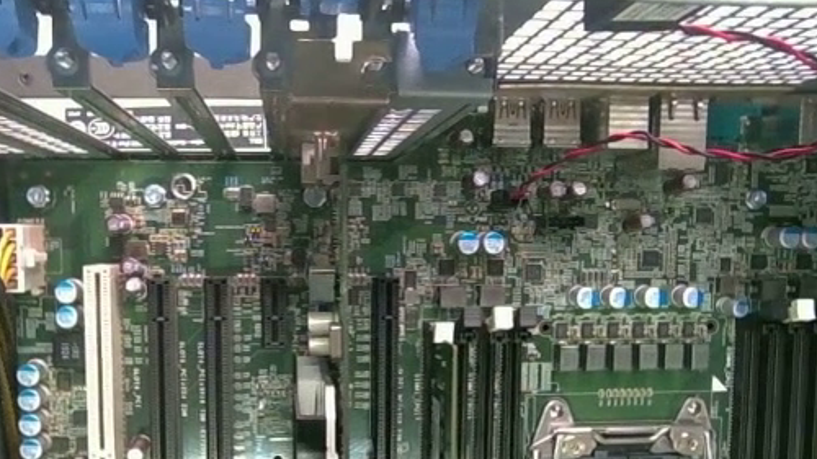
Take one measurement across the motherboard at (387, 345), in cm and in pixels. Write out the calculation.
Actual size ≈ 30.4 cm
Endpoints: (18, 334), (812, 359)
Size in the image = √((812 - 18)² + (359 - 334)²) = 794 px
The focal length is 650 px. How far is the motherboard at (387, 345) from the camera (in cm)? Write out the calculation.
Distance from the camera = focal length · actual size / size in the image = 650 · 30.4 / 794 = 24.9 cm
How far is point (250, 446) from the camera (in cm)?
24.2
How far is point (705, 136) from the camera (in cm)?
21.5
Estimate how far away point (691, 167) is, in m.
0.21
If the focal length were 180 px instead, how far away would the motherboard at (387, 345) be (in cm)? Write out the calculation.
Distance from the camera = focal length · actual size / size in the image = 180 · 30.4 / 794 = 6.9 cm
